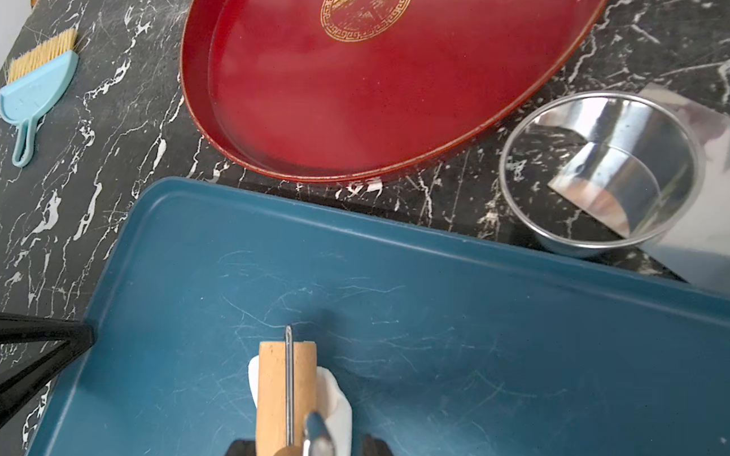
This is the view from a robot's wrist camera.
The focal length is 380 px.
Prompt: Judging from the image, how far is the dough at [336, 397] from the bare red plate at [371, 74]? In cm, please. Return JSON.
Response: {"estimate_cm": 18.2}

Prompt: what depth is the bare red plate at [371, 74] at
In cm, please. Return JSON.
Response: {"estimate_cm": 24.9}

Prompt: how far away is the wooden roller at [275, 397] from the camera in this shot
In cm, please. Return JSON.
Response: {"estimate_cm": 14.7}

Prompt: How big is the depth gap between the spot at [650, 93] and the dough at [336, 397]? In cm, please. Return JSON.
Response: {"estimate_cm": 3.8}

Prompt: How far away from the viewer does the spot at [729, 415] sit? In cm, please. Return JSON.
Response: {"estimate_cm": 15.9}

